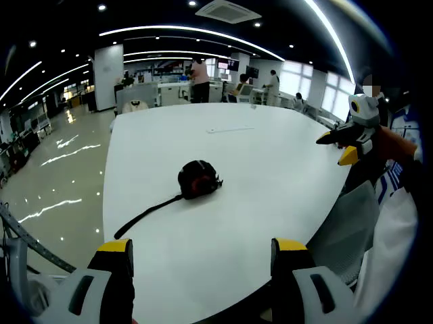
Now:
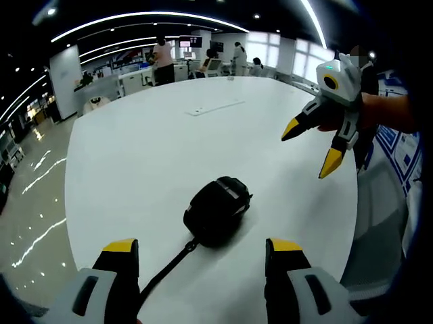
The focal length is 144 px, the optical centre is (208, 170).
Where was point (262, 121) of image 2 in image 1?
[263, 144]
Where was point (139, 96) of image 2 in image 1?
[172, 109]
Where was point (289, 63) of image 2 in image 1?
[319, 97]
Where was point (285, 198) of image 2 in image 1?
[253, 193]
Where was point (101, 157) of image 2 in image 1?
[138, 145]
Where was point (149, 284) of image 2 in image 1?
[146, 215]
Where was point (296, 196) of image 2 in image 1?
[264, 194]
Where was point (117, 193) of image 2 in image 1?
[145, 166]
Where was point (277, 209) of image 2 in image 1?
[244, 197]
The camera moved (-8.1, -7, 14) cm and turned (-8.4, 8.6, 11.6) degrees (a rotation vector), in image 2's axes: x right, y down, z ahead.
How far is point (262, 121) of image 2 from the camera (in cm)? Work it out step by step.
In image 1: (263, 144)
Lens distortion: too large to triangulate
Depth ≈ 49.2 cm
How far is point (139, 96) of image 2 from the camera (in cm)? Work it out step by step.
In image 1: (172, 109)
Lens distortion: too large to triangulate
Depth ≈ 69.5 cm
